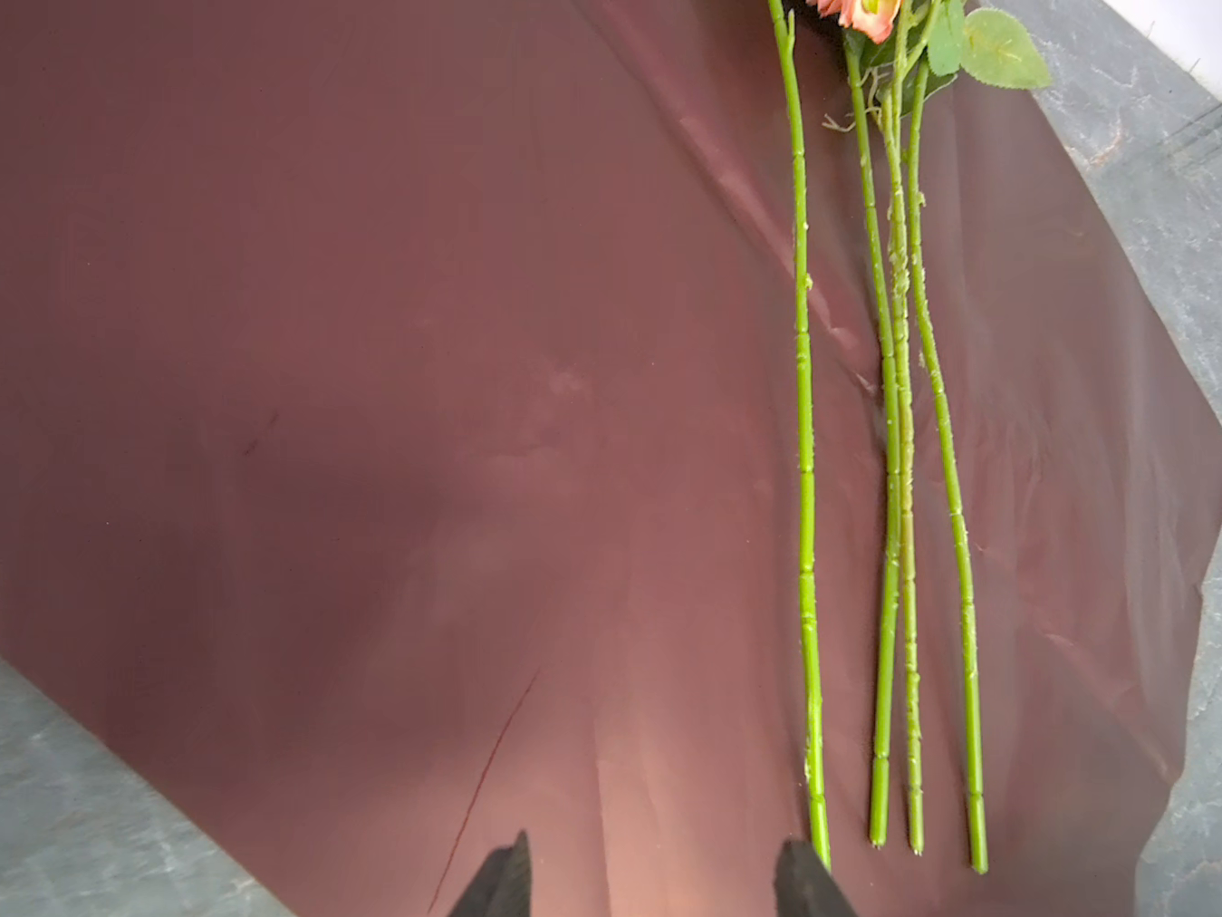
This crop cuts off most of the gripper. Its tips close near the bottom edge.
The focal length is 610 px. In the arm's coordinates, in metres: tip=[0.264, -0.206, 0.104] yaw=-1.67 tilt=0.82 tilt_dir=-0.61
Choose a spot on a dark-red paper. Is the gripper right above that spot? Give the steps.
Dark-red paper: at (274, 326)
Going straight down, the gripper lands at: (479, 796)
Offset right in the picture ≈ -0.063 m
Offset up in the picture ≈ 0.118 m
Picture right, in the arm's axes = (cos(yaw), sin(yaw)) = (cos(-1.67), sin(-1.67)) = (-0.099, -0.995)
Picture up, in the arm's axes = (-sin(yaw), cos(yaw)) = (0.995, -0.099)
Move = offset right × picture right + offset up × picture up = -0.063 × (-0.099, -0.995) + 0.118 × (0.995, -0.099) = (0.124, 0.051) m
Target = tip + move = (0.264, -0.206) + (0.124, 0.051) = (0.388, -0.155) m
Distance to move = √(0.124² + 0.051²) = 0.134 m
Lined up (within 0.02 m)? 0.134 ≥ 0.02, so no
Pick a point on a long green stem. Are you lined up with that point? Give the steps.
Long green stem: at (805, 605)
Going straight down, the gripper lands at: (479, 796)
Offset right in the picture ≈ 0.120 m
Offset up in the picture ≈ 0.055 m
Picture right, in the arm's axes = (cos(yaw), sin(yaw)) = (cos(-1.67), sin(-1.67)) = (-0.099, -0.995)
Picture up, in the arm's axes = (-sin(yaw), cos(yaw)) = (0.995, -0.099)
Move = offset right × picture right + offset up × picture up = 0.120 × (-0.099, -0.995) + 0.055 × (0.995, -0.099) = (0.043, -0.125) m
Target = tip + move = (0.264, -0.206) + (0.043, -0.125) = (0.307, -0.331) m
Distance to move = √(0.043² + (-0.125)²) = 0.132 m
Lined up (within 0.02 m)? 0.132 ≥ 0.02, so no
